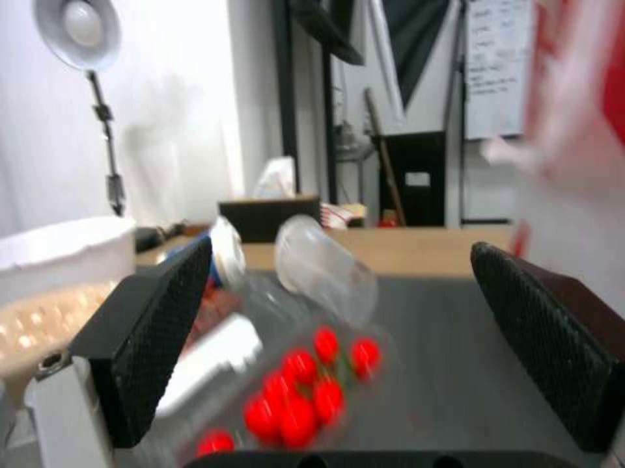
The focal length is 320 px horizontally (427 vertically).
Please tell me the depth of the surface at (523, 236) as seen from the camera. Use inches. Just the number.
12.8
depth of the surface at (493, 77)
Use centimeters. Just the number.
231.1
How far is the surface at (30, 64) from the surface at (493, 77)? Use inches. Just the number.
102.6
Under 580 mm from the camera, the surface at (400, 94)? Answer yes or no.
No
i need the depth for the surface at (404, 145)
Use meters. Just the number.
2.677
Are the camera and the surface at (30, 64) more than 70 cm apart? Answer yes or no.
Yes
